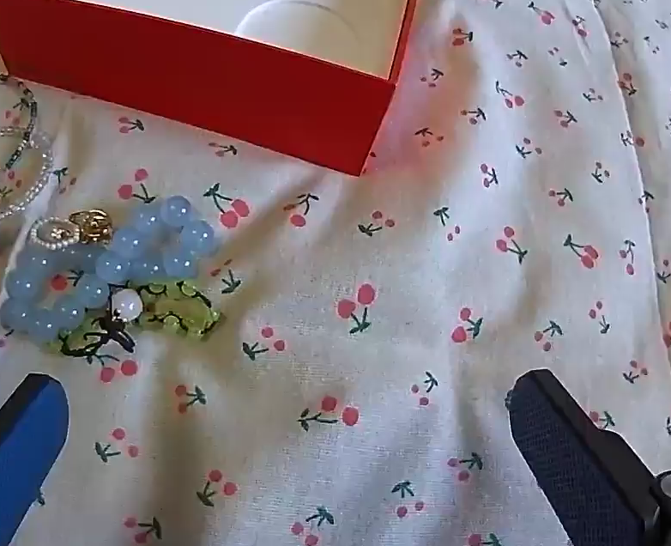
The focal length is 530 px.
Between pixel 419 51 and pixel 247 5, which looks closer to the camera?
pixel 247 5

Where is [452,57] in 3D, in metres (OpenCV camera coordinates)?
(0.060, -0.106, 0.245)

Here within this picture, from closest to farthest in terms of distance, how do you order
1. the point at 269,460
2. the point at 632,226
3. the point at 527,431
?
the point at 527,431 → the point at 269,460 → the point at 632,226

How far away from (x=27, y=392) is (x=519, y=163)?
21.7cm

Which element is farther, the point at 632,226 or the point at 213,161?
the point at 632,226

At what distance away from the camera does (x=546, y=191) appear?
227 millimetres

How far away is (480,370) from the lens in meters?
0.188

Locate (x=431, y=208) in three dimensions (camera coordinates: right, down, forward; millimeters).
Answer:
(38, -25, 206)

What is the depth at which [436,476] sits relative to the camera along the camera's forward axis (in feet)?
0.549

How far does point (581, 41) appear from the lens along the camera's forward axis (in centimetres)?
27.0

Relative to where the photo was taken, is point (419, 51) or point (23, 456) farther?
point (419, 51)

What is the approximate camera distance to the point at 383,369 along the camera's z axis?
17.9cm

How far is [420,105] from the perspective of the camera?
0.234 meters

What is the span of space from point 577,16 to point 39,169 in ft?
1.009

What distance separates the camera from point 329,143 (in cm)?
20.3

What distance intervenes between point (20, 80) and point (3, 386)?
0.140m

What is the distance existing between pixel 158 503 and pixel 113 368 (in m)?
0.049

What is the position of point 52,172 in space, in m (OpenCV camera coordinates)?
(-0.113, -0.038, 0.187)

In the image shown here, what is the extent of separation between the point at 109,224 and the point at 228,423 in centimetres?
8.6

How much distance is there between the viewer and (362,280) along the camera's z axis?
19.0 cm

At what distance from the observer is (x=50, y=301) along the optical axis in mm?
169

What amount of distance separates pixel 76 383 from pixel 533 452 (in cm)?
14.3

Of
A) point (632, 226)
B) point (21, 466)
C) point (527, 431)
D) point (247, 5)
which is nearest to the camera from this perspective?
point (21, 466)
